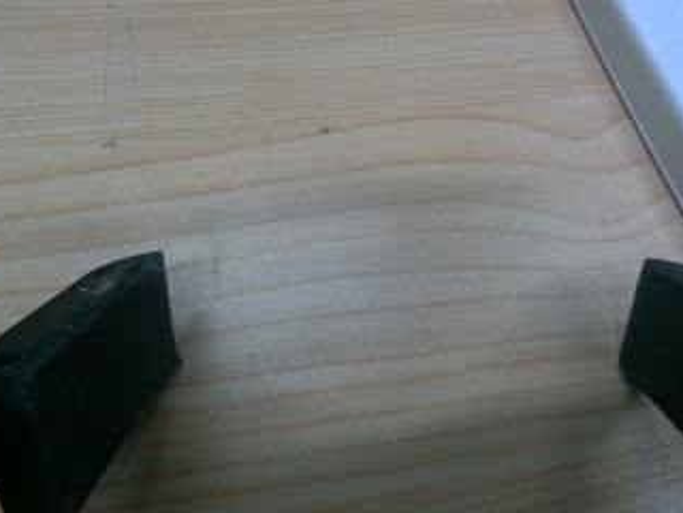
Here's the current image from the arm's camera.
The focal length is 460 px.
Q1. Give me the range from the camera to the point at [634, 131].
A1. 11.9 centimeters

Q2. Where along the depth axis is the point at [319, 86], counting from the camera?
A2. 12.7 centimeters

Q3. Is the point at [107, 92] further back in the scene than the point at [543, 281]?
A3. Yep

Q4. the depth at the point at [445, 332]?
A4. 9.8 centimeters

